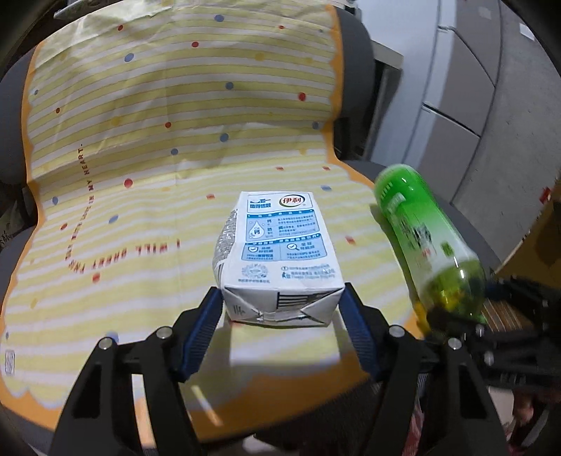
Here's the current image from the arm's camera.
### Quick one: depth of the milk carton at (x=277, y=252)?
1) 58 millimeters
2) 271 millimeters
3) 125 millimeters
3

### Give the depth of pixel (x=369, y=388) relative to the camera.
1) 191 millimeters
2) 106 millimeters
2

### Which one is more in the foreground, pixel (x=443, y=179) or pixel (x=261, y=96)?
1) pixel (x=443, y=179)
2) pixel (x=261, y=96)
2

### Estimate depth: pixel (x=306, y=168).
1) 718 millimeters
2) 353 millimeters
2

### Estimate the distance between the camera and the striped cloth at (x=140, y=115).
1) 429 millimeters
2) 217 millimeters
2

